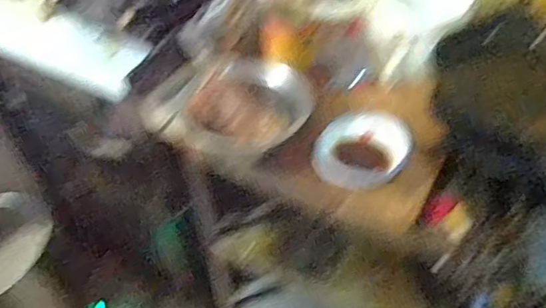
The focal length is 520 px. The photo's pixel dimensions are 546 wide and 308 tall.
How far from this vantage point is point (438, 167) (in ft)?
3.10

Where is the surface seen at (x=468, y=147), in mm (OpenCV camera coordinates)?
(345, -11, 922)

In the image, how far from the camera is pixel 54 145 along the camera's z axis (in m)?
1.50

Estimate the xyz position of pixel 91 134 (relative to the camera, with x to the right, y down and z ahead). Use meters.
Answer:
(-0.429, -0.046, 1.236)

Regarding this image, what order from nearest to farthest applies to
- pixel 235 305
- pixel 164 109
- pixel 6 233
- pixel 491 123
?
pixel 491 123, pixel 164 109, pixel 6 233, pixel 235 305

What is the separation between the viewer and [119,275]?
1626 mm

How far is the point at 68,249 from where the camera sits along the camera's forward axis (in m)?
1.53

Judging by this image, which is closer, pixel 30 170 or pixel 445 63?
pixel 445 63

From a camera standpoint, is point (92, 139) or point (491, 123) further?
point (92, 139)

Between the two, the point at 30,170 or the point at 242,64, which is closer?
the point at 242,64

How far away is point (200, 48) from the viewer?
1068 millimetres

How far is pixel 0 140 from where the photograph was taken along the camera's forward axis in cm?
141.4

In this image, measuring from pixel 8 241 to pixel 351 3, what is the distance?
108.6cm

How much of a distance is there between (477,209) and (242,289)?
863 mm

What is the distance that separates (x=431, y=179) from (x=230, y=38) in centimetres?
49.0

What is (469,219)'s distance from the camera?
0.89 metres

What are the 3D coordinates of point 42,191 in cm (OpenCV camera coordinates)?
(-65.5, 10.5, 148.7)

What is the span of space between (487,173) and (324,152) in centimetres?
28.6

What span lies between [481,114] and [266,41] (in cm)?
44.4

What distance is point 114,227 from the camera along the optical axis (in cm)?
163.0

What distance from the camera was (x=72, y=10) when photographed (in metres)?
1.22

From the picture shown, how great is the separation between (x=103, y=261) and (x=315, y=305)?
66.1 centimetres

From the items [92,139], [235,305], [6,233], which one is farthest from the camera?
[235,305]
